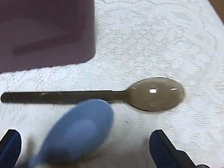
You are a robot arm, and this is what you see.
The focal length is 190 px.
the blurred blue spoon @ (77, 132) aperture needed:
3.6 cm
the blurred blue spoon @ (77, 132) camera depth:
13.2 cm
